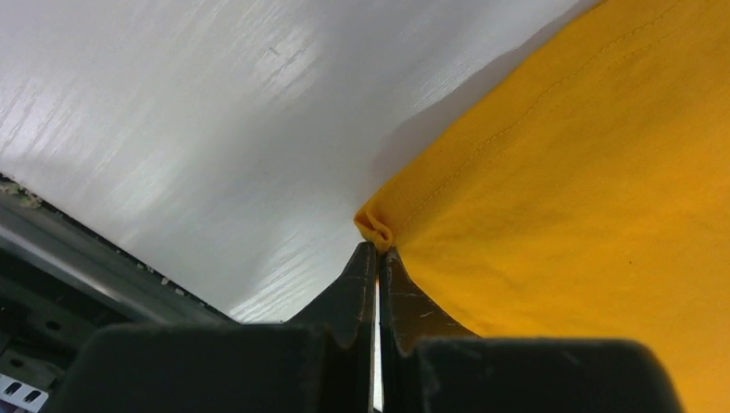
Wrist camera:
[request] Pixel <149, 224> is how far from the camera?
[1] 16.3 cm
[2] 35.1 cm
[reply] 1
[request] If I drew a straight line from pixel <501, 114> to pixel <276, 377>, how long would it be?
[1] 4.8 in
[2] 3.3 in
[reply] 1
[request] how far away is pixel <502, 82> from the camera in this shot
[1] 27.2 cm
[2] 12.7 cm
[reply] 2
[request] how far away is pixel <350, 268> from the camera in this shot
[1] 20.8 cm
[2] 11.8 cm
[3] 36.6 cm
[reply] 2
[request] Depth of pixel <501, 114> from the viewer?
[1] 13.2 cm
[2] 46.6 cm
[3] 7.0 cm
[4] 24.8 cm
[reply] 1
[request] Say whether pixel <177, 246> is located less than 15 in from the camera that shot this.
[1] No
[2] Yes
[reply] 2
